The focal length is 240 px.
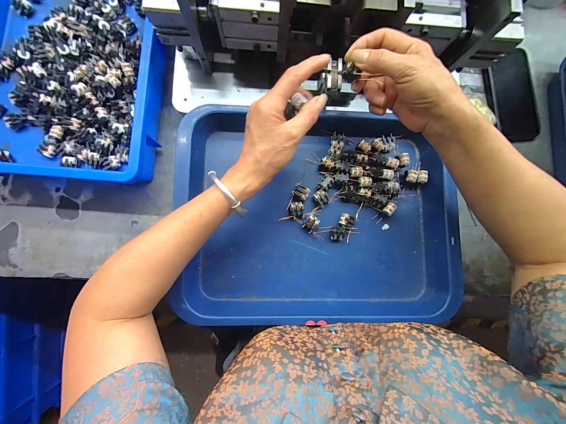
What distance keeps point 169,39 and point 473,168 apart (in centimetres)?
38.6

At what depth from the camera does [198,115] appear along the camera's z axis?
0.321 m

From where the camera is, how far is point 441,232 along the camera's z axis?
341mm

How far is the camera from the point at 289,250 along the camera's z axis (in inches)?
13.76

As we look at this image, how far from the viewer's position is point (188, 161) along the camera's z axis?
0.315 meters

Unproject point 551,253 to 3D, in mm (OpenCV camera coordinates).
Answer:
(266, 41, 236)

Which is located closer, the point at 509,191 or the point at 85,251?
the point at 509,191

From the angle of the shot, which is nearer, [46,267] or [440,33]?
[440,33]

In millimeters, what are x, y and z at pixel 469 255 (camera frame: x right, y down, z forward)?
(313, 74, 400)

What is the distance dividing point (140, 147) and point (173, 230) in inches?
5.75

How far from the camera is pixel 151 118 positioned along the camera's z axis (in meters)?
0.343

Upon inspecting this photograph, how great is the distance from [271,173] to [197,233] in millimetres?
97

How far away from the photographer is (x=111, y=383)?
17.9 cm

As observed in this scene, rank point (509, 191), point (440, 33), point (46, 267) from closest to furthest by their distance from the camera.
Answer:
1. point (509, 191)
2. point (440, 33)
3. point (46, 267)

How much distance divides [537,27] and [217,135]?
650mm

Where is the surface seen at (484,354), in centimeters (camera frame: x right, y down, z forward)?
(16.7, 11.9, 19.8)

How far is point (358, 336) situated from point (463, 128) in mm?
237

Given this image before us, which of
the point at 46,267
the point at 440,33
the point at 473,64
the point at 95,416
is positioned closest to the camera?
the point at 95,416

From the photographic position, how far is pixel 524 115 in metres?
0.430

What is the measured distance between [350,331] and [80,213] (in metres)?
0.425

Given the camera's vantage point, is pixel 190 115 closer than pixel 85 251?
Yes

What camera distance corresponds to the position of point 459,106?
22.7 centimetres

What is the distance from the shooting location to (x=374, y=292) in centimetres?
35.1
